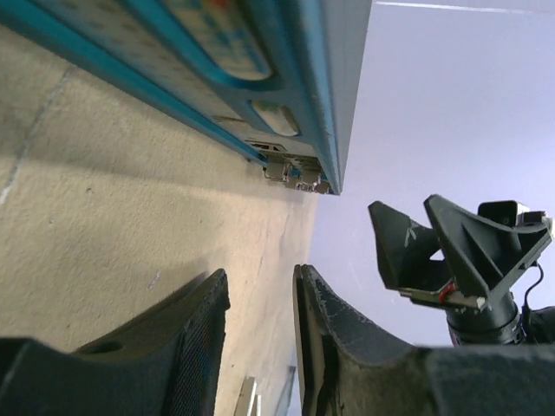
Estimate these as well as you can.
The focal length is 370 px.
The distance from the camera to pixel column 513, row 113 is 25 inches.
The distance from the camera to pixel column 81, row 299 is 3 inches.
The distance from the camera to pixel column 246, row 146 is 6 inches.
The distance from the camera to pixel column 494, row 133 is 26 inches.
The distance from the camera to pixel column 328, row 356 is 3 inches.
